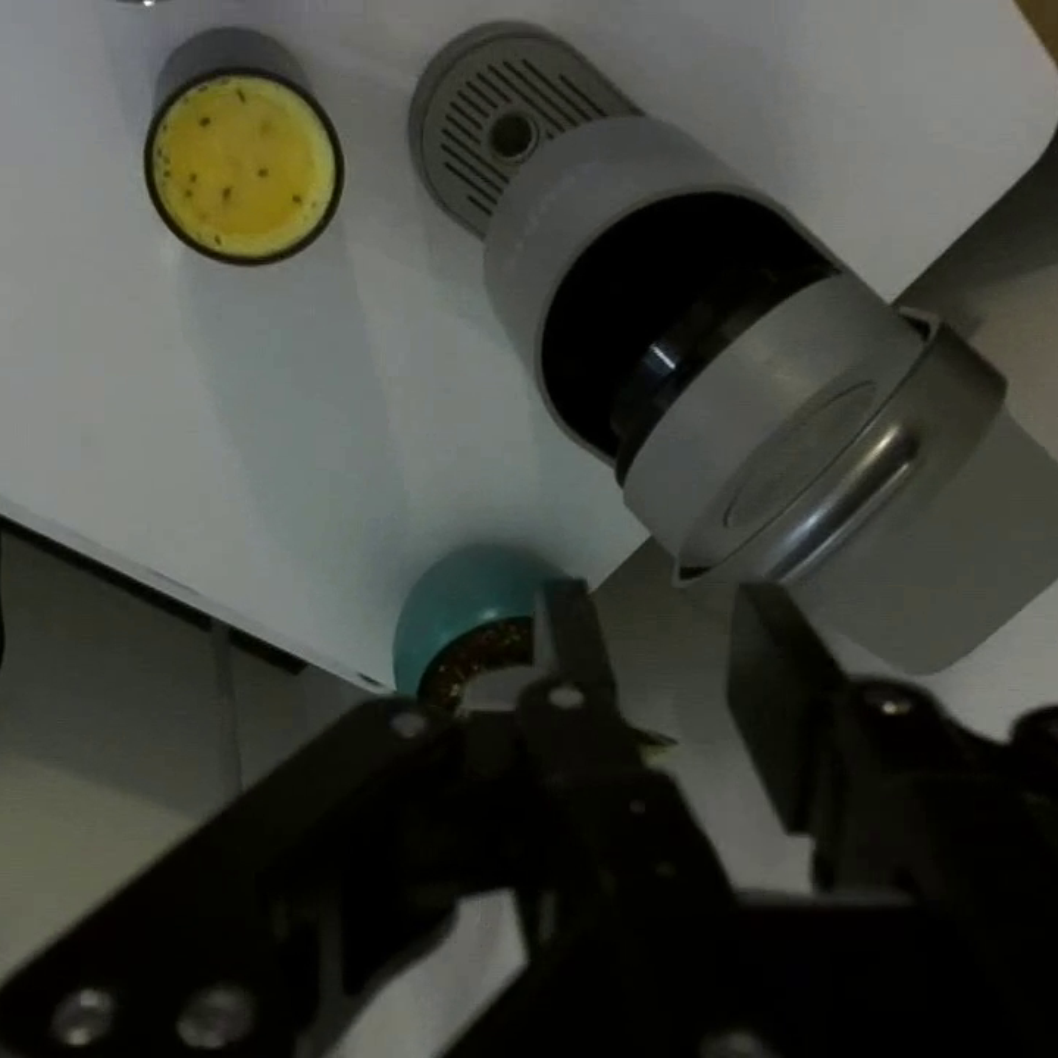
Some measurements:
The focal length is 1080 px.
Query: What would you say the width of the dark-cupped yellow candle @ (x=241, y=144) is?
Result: 8.8 cm
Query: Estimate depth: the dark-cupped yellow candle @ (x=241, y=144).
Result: 50.0 cm
